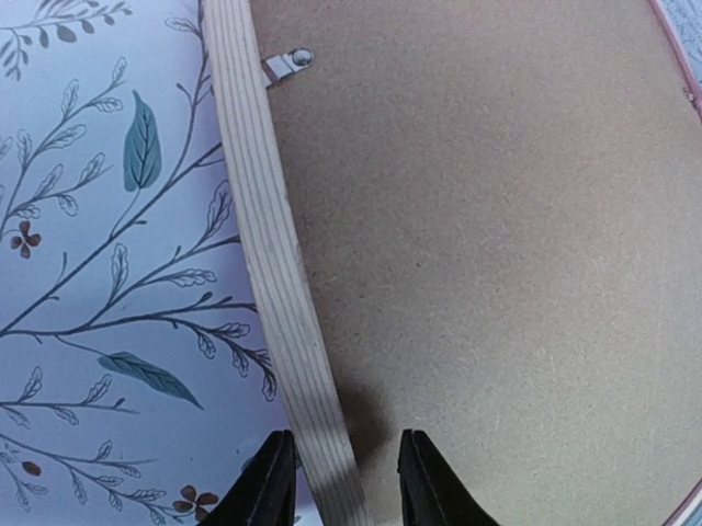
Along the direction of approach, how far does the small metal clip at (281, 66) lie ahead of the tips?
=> 5.8 cm
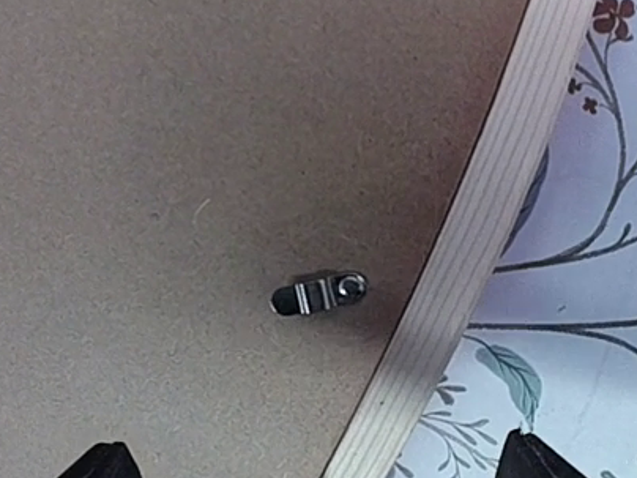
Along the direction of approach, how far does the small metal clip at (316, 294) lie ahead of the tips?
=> 4.7 cm
